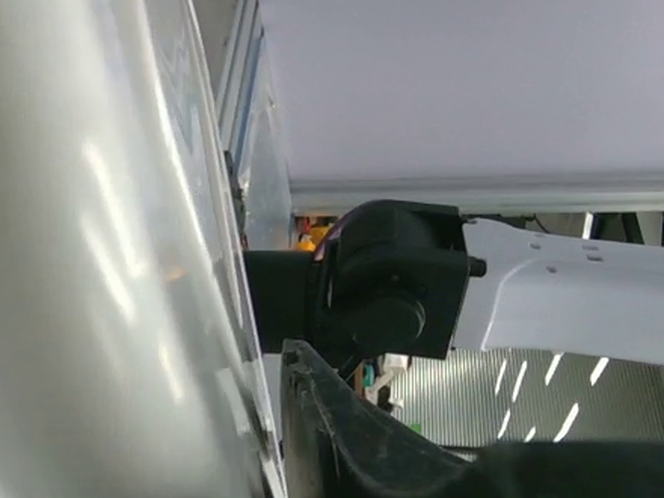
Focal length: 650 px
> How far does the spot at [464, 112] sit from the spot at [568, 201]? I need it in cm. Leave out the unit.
16.3
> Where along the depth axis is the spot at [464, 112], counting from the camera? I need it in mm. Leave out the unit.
686
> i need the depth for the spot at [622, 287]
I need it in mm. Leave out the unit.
349
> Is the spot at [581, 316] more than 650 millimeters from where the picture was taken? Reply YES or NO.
NO
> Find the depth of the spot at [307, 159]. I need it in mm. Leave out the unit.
745
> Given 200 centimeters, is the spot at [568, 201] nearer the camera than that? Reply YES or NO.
YES
